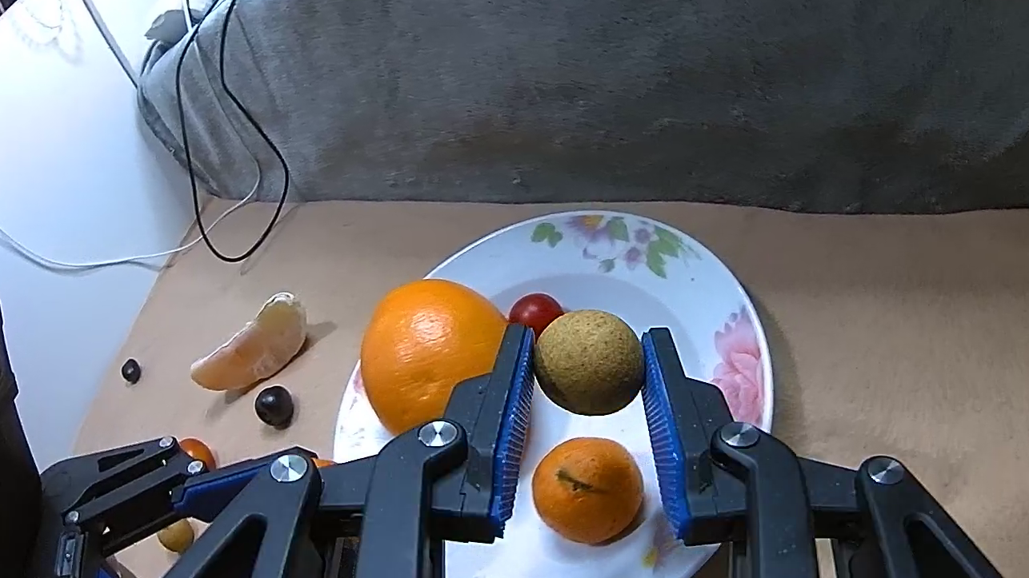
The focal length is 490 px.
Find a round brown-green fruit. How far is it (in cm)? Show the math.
Pixel: (590, 360)
Edges: (589, 309), (589, 416)
Span in the image = 416 − 309 = 107 px
True span ≈ 2.5 cm
Depth = focal length × true span ÷ span in the image = 490 × 2.5 ÷ 107 = 11.4 cm
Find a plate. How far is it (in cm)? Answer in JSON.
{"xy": [617, 255], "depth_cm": 20.7}
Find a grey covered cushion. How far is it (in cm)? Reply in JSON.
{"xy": [738, 14], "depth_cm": 15.8}
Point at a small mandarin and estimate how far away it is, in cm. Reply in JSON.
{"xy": [590, 488], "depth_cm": 13.1}
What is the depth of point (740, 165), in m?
0.21
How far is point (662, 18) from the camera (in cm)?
17.0
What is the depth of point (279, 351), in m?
0.26
